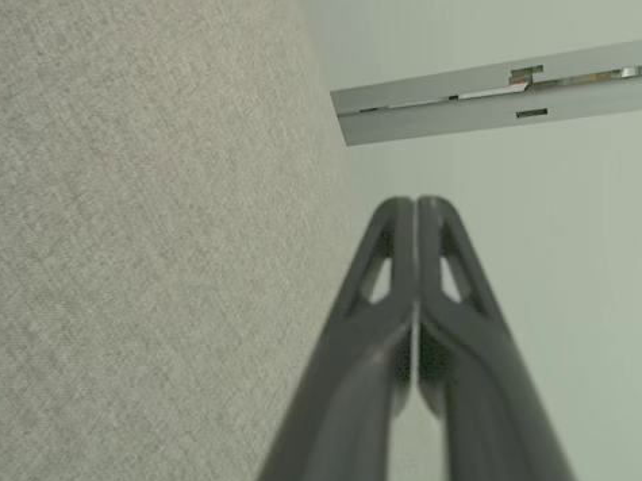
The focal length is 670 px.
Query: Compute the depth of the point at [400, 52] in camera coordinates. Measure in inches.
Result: ~27.9 in
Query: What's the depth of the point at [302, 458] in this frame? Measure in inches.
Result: ~2.5 in
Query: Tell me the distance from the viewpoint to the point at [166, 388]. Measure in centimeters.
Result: ~24.4 cm
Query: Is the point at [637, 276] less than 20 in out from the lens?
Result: Nope
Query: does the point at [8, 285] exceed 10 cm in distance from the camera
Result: Yep
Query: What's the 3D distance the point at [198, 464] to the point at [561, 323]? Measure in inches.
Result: ~29.2 in
